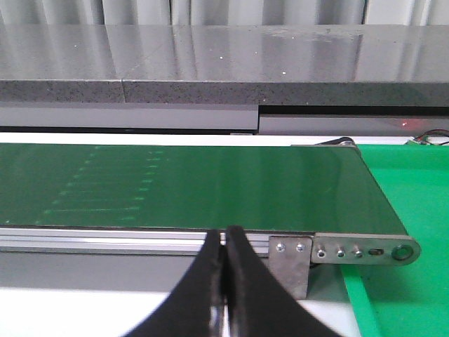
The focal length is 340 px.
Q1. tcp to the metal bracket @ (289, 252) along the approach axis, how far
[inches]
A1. 5.4 inches

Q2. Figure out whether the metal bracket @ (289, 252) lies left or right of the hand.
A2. right

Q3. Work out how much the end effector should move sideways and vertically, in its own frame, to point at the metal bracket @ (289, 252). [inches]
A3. 2.0 inches to the right, 3.8 inches down

